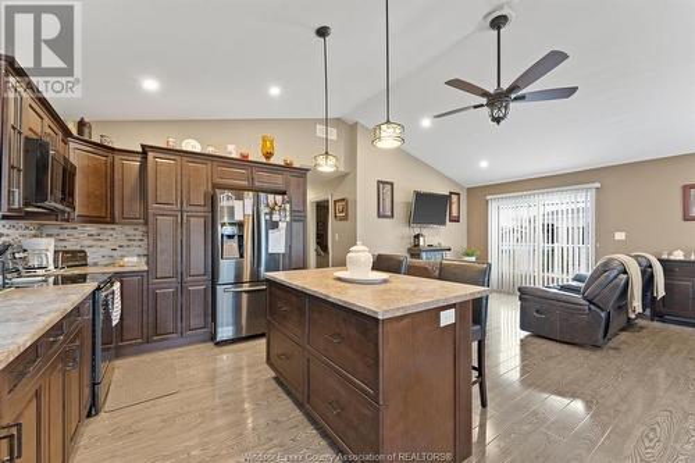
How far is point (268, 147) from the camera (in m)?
4.074
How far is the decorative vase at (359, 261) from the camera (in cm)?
214.8
